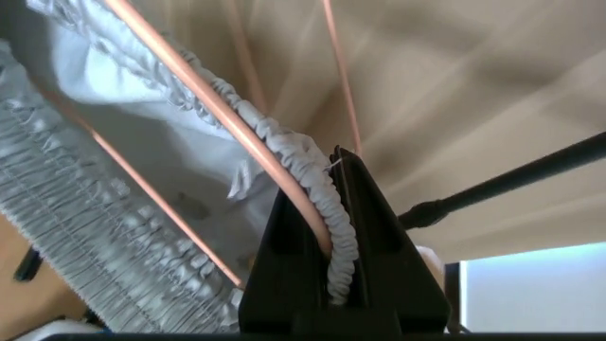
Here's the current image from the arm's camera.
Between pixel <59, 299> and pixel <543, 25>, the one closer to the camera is pixel <543, 25>.
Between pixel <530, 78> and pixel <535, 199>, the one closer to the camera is pixel <530, 78>.
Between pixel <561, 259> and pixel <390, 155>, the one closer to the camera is pixel <390, 155>.
